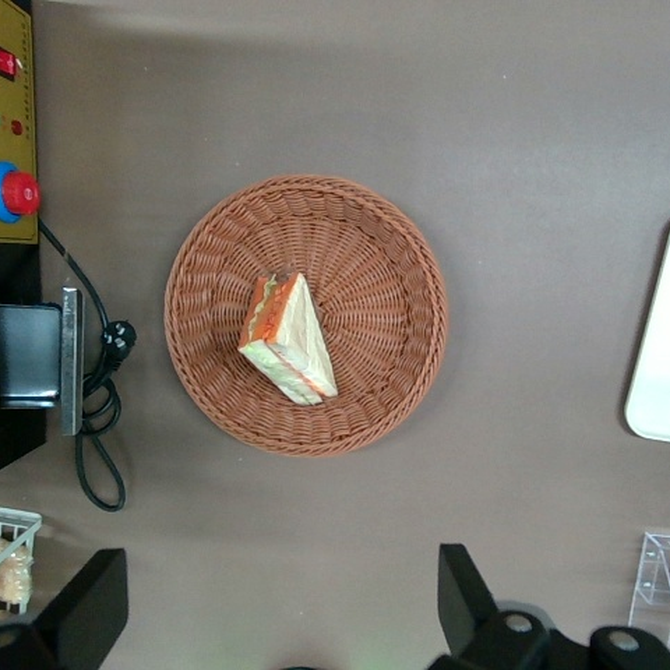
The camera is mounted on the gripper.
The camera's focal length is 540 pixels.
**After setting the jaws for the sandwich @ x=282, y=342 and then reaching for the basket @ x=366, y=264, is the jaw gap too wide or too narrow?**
too narrow

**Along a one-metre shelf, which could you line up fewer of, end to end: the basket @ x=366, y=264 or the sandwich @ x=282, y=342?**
the basket

